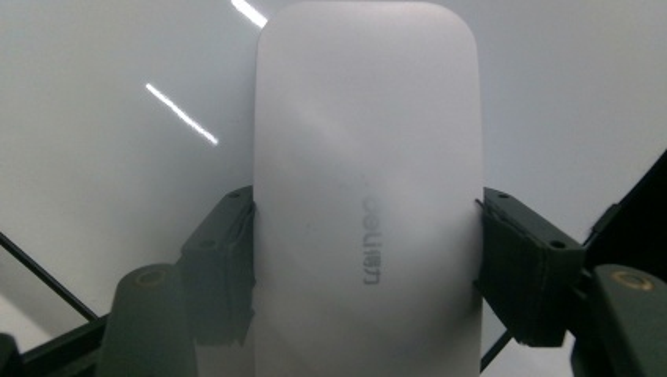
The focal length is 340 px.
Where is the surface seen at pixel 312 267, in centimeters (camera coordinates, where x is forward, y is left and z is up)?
(8.6, 0.5, -2.0)

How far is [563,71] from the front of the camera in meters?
0.12

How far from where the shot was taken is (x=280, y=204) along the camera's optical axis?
0.286ft

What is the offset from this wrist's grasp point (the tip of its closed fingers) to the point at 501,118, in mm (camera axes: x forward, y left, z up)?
(10, -52, 32)

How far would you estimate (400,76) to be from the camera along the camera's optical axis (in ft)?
0.29

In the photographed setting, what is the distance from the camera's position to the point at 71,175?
0.11 metres

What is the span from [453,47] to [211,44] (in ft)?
0.26

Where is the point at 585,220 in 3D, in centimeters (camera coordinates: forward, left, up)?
(11.9, -8.9, -1.1)

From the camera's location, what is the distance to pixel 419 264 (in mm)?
87

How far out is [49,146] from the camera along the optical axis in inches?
4.48

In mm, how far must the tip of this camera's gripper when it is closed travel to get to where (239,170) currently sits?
43

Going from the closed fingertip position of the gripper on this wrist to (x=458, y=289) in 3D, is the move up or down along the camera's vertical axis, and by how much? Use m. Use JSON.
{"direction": "down", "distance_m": 0.020}

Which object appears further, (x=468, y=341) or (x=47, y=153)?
(x=47, y=153)

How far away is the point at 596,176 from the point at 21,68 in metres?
0.20

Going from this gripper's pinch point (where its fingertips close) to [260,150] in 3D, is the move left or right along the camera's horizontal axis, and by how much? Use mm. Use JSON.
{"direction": "left", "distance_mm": 27}

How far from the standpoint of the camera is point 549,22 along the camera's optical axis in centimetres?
12.4

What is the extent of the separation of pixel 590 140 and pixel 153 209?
0.15 metres

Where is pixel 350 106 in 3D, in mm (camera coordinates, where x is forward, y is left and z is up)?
(88, -4, 21)

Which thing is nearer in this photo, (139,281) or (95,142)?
(139,281)

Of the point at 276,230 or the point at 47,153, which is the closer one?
the point at 276,230

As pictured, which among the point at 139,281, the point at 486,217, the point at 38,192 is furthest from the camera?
the point at 38,192

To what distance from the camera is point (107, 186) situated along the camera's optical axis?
114 mm

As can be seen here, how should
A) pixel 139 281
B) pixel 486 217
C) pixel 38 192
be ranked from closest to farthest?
pixel 139 281
pixel 486 217
pixel 38 192

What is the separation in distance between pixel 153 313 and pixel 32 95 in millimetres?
106

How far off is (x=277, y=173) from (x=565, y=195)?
10.1 centimetres

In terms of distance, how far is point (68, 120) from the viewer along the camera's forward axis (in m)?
0.11
